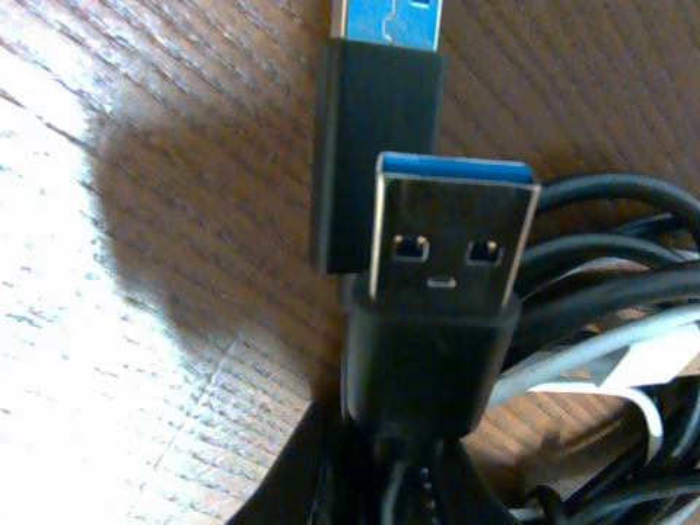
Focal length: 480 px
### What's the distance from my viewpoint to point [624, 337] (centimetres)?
8 centimetres.

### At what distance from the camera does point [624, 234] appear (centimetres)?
9 centimetres.

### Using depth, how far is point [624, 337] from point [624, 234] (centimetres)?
2 centimetres.

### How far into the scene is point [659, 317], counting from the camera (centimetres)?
8 centimetres.

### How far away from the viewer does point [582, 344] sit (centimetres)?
8 centimetres.

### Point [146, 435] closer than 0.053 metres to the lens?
No.

